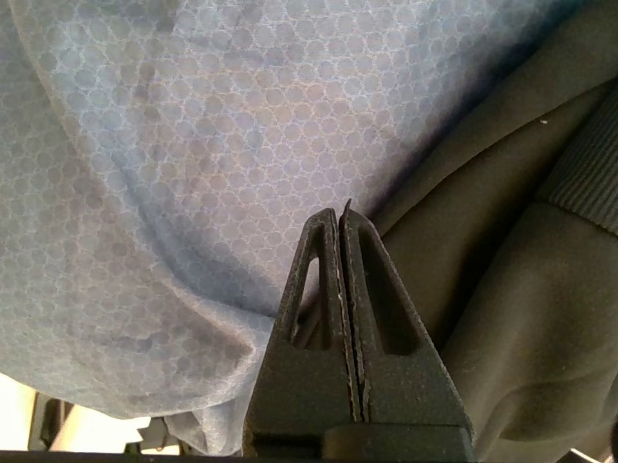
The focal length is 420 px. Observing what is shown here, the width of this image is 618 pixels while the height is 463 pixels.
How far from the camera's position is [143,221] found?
15.9 cm

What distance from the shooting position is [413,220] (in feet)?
0.575

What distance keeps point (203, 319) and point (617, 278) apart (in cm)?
16.4

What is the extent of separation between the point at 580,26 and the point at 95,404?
28.9 cm

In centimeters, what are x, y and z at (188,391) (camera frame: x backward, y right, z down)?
(-18.9, -5.5, 7.4)

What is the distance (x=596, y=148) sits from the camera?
15.9 cm

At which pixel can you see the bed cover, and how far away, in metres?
[144, 161], 0.160 metres

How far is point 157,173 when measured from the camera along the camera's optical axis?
6.40 inches

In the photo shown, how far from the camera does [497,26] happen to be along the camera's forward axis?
183 millimetres

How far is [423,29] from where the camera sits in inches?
6.60

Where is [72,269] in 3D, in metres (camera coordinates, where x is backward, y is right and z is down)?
(-0.174, -0.101, 0.016)

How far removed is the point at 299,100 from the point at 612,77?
0.398 ft

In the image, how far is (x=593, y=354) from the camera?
16.4 centimetres

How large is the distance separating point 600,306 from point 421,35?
0.126 meters

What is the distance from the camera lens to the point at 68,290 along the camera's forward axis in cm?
17.7
